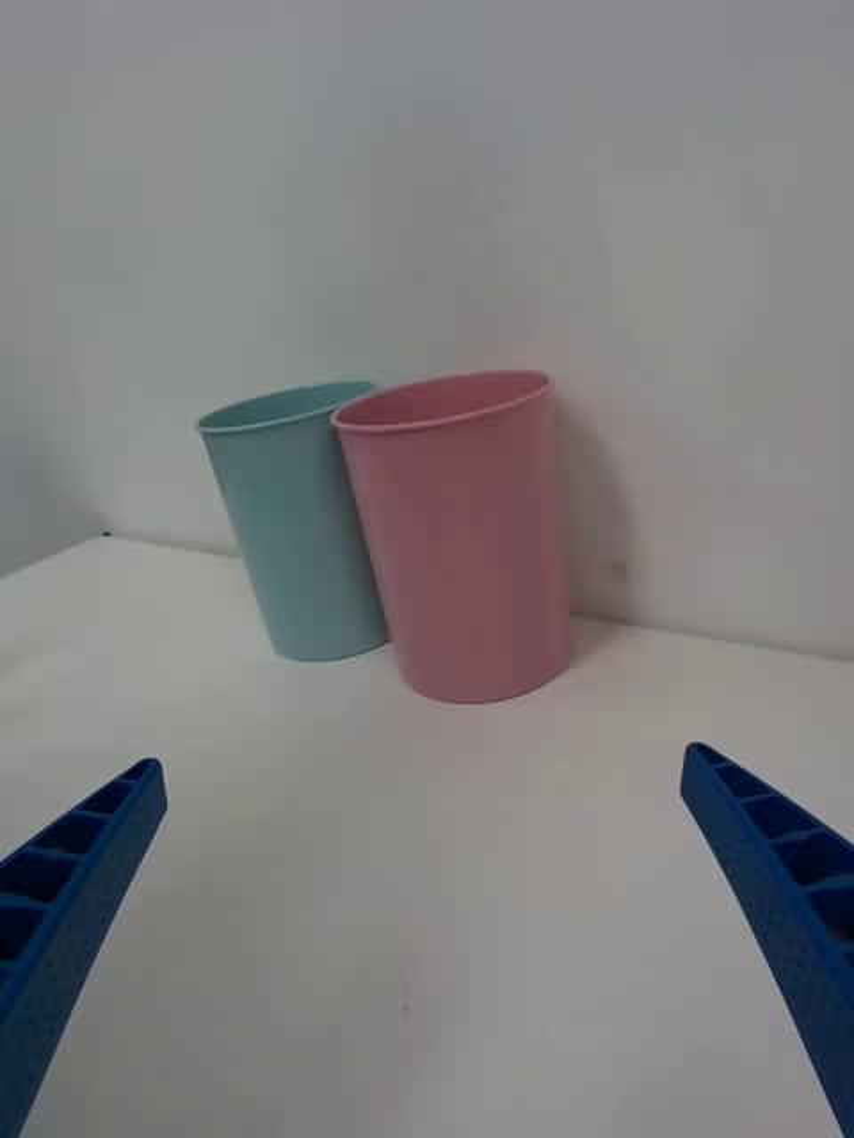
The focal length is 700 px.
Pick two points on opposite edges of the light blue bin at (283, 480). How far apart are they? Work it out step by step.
Actual size ≈ 25.9 cm
Edge pixels: (284, 391), (300, 659)
Size in pixels = √((300 - 284)² + (659 - 391)²) = 268 px
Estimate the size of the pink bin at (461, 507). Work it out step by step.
Actual size ≈ 26.5 cm
Edge pixels: (436, 379), (511, 696)
Size in pixels = √((511 - 436)² + (696 - 379)²) = 326 px
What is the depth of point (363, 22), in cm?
52.1
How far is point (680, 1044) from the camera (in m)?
0.29
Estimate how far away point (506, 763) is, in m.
0.47
